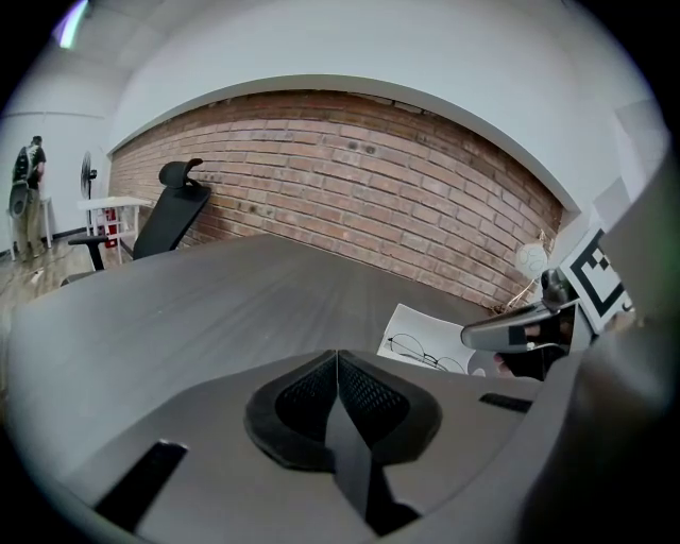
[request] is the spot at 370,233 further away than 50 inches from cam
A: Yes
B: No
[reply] B
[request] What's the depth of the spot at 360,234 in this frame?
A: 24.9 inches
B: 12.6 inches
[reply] A
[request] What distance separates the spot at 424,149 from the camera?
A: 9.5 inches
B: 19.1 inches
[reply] B
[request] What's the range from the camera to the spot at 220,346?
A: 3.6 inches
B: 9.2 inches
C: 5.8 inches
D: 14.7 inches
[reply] C
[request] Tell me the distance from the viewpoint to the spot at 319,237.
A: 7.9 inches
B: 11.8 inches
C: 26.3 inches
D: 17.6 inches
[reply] C
